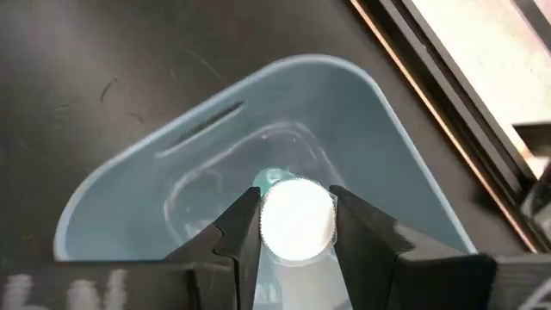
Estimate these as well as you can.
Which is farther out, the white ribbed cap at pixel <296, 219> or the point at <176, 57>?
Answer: The point at <176, 57>.
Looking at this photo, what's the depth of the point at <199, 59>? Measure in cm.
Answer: About 19.3 cm.
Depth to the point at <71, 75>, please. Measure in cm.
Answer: About 18.4 cm.
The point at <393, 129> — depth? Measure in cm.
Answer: About 12.4 cm.
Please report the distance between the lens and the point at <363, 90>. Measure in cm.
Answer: About 12.2 cm.
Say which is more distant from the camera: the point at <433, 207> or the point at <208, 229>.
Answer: The point at <433, 207>.
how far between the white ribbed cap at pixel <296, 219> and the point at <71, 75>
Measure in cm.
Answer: About 18.4 cm.
